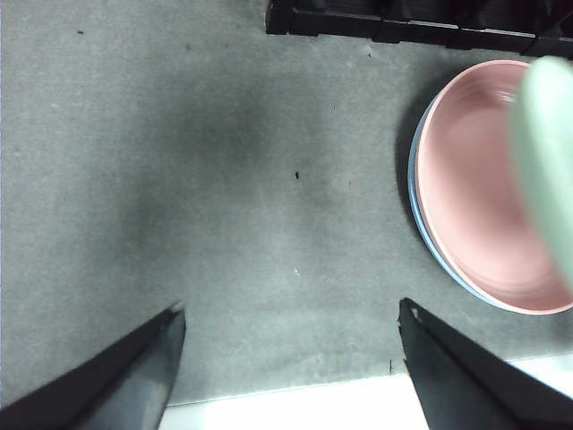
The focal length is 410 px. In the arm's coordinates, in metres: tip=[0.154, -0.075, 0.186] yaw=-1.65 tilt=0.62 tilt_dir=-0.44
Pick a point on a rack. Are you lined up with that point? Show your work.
Rack: pixel (403, 21)
Going straight down, the gripper lands at: (236, 308)
Error right in the image ≈ 0.123 m
Error up in the image ≈ 0.221 m
Image right, in the arm's axes = (cos(yaw), sin(yaw)) = (cos(-1.65), sin(-1.65)) = (-0.079, -0.997)
Image up, in the arm's axes = (-sin(yaw), cos(yaw)) = (0.997, -0.079)
Move = error right × image right + error up × image up = 0.123 × (-0.079, -0.997) + 0.221 × (0.997, -0.079) = (0.211, -0.140) m
New position = tip + move = (0.154, -0.075) + (0.211, -0.140) = (0.365, -0.215) m
Distance to move = √(0.211² + (-0.140)²) = 0.253 m
Lined up (within 0.02 m)? 0.253 ≥ 0.02, so no
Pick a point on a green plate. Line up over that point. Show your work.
Green plate: pixel (547, 152)
Going straight down, the gripper lands at: (236, 308)
Error right in the image ≈ 0.161 m
Error up in the image ≈ 0.086 m
Image right, in the arm's axes = (cos(yaw), sin(yaw)) = (cos(-1.65), sin(-1.65)) = (-0.079, -0.997)
Image up, in the arm's axes = (-sin(yaw), cos(yaw)) = (0.997, -0.079)
Move = error right × image right + error up × image up = 0.161 × (-0.079, -0.997) + 0.086 × (0.997, -0.079) = (0.073, -0.167) m
New position = tip + move = (0.154, -0.075) + (0.073, -0.167) = (0.227, -0.242) m
Distance to move = √(0.073² + (-0.167)²) = 0.182 m
Lined up to begin with (within 0.02 m)? 0.182 ≥ 0.02, so no
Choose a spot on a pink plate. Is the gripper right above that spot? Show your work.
Pink plate: pixel (474, 196)
Going straight down, the gripper lands at: (236, 308)
Error right in the image ≈ 0.191 m
Error up in the image ≈ 0.088 m
Image right, in the arm's axes = (cos(yaw), sin(yaw)) = (cos(-1.65), sin(-1.65)) = (-0.079, -0.997)
Image up, in the arm's axes = (-sin(yaw), cos(yaw)) = (0.997, -0.079)
Move = error right × image right + error up × image up = 0.191 × (-0.079, -0.997) + 0.088 × (0.997, -0.079) = (0.073, -0.197) m
New position = tip + move = (0.154, -0.075) + (0.073, -0.197) = (0.227, -0.272) m
Distance to move = √(0.073² + (-0.197)²) = 0.210 m
Lined up (within 0.02 m)? 0.210 ≥ 0.02, so no
